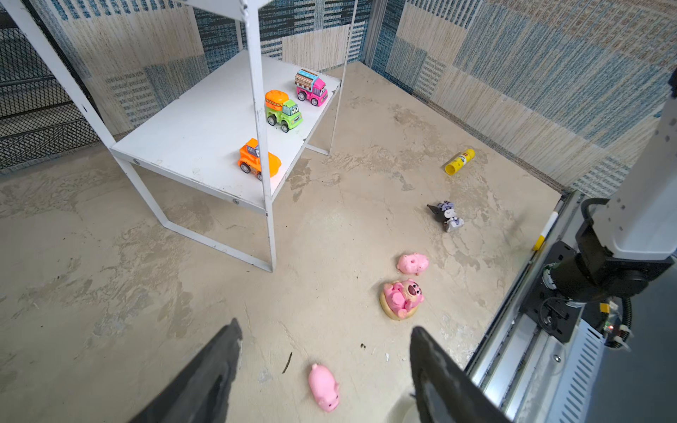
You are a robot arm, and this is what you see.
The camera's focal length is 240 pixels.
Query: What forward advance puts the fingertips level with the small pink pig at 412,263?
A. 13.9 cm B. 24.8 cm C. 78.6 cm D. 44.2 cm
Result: B.
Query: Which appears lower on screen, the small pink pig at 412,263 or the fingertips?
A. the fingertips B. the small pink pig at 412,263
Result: A.
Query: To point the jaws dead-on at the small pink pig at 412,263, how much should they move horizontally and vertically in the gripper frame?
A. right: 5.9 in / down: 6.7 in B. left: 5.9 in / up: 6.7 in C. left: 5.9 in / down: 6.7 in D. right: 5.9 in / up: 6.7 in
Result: A.
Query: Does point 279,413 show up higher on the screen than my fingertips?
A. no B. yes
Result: A.
